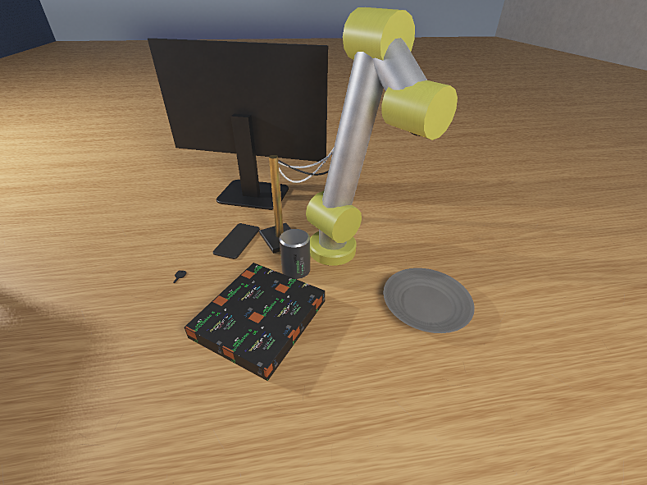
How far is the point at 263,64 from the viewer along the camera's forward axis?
3.072 feet

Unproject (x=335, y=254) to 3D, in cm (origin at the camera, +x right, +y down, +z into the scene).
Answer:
(3.2, 3.3, 89.0)

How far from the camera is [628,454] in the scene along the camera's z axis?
0.551 metres

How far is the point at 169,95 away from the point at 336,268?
73.9 centimetres

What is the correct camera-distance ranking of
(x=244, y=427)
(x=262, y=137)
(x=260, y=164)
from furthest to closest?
(x=260, y=164) > (x=262, y=137) > (x=244, y=427)

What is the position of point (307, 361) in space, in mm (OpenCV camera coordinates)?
(-32, 237, 678)

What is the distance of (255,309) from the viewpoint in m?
0.735

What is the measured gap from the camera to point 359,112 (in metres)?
0.734

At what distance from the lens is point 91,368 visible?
66.0cm

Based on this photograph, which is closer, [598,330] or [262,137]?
[598,330]

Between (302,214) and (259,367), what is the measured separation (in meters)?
0.579

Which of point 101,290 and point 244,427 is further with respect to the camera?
point 101,290

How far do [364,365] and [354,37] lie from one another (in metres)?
0.655

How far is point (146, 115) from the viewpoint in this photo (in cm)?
190.3

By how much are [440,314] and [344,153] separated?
0.427m

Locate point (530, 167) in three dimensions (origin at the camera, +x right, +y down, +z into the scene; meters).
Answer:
(0.859, -0.311, 1.416)

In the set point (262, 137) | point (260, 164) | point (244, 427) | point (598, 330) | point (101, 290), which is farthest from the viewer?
point (260, 164)

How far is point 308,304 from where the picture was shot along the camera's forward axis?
29.44 inches

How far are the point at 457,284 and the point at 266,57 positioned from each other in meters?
0.774

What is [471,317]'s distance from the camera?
2.433 feet

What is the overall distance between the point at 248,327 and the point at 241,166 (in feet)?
1.969

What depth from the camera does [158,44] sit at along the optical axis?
0.961 metres

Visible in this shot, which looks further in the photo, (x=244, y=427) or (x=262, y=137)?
(x=262, y=137)
